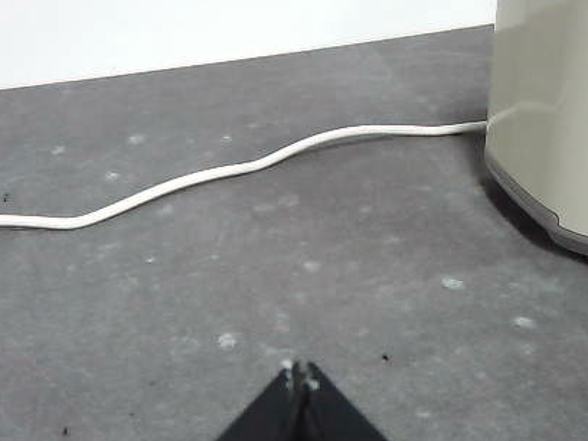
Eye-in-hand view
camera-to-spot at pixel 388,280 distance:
14.1 inches
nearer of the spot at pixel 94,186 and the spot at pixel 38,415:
the spot at pixel 38,415
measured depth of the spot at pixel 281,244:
15.8 inches
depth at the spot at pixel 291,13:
29.8 inches
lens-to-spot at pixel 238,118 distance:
23.3 inches
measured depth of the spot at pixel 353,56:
28.5 inches
